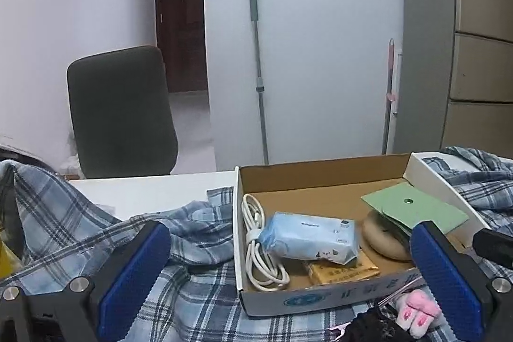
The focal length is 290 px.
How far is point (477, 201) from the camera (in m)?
0.32
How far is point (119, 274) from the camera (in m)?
0.07
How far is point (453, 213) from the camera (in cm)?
24.5
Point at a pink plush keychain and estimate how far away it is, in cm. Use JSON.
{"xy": [418, 308], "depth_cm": 17.3}
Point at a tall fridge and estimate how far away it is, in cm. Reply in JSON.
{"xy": [479, 10], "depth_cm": 79.6}
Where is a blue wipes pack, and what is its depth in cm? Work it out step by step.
Position in the image: (310, 237)
Edge pixels: (259, 233), (358, 243)
Size in pixels = √((358 - 259)² + (243 - 233)²) = 100 px
Physical size ≈ 8.3 cm
Distance = focal length × physical size / size in pixels = 290 × 8.3 / 100 = 24.1 cm
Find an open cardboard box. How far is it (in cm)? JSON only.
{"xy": [305, 299], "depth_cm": 19.3}
